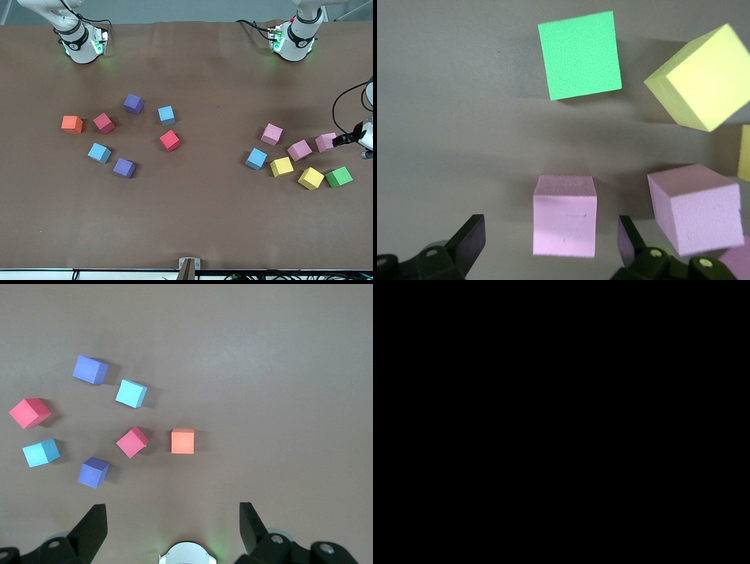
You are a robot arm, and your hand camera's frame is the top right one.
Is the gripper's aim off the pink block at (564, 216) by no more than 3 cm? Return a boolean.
true
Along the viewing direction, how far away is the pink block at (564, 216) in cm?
21.0 cm
